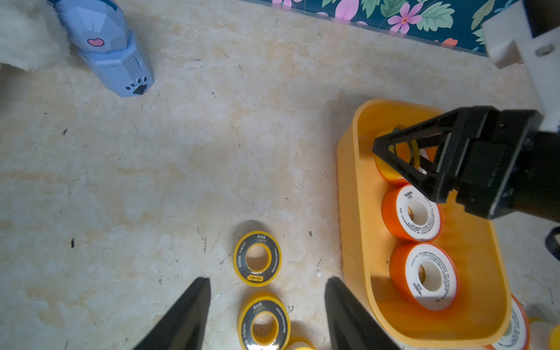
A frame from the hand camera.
**Keeping the black-and-yellow sealing tape spool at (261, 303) where it is, which way must the yellow box at (473, 322) be moved to reach it, right or left?**
Left

**Does forward motion of 9.9cm put the gripper's fingertips on the near side of the point level with the yellow box at (473, 322)? Reply YES or NO.**
NO

**Would going 9cm forward leave the gripper's fingertips short of the black-and-yellow sealing tape spool? Reply YES or NO.**
NO

